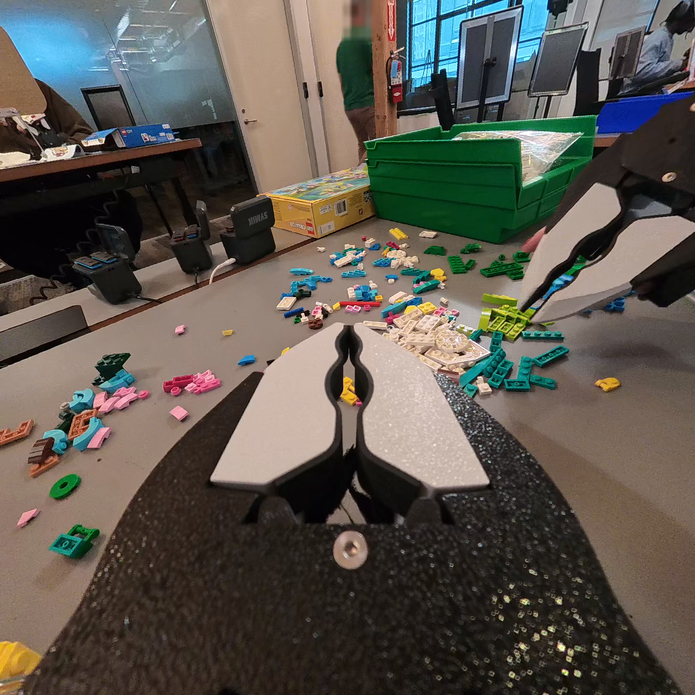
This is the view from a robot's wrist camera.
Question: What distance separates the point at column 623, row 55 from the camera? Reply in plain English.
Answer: Its depth is about 2.48 m.

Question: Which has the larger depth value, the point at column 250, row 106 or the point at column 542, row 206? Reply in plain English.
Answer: The point at column 250, row 106 sits farther back.

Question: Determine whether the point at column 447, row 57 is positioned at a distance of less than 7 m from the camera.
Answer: yes

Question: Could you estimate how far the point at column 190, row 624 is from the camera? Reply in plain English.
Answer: Somewhere near 0.04 m.

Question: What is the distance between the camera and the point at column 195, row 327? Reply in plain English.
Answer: The depth is 0.34 m.

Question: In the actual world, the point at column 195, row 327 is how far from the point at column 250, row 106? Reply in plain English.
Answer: 4.23 m or so.

